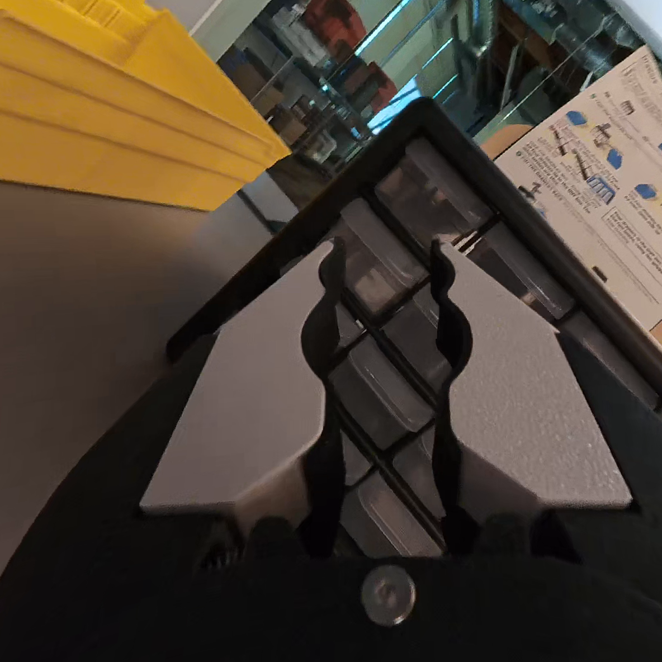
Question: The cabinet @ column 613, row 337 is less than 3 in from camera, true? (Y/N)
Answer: N

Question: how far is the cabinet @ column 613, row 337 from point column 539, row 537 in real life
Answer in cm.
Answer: Around 17.1 cm.

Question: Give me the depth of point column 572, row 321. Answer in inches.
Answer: About 8.1 in.

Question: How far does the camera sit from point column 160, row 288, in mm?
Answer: It's 332 mm away.

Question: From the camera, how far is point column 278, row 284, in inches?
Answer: Roughly 4.4 in from the viewpoint.

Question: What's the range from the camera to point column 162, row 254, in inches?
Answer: 14.3 in, roughly.

